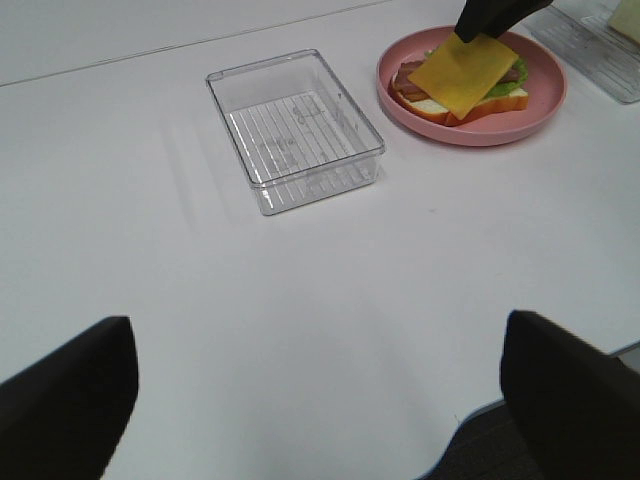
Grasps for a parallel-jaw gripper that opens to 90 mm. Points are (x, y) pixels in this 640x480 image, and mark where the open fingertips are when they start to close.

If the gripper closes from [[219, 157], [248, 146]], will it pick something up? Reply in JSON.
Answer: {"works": true}

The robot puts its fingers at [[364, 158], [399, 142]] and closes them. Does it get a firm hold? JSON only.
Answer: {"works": false, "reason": "off_balance"}

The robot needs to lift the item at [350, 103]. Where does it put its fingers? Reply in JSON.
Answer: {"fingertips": [[316, 107], [356, 97]]}

